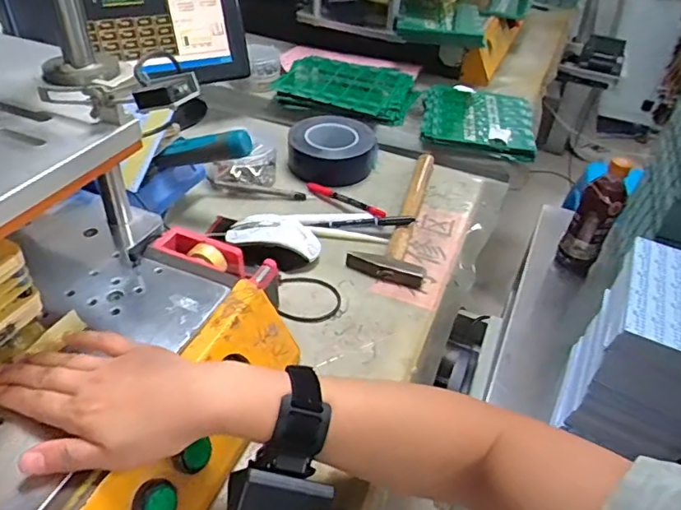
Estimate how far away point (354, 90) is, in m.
1.028
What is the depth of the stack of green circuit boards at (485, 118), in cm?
99.3
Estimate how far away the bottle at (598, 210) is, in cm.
79.8
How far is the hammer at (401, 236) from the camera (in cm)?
74.4
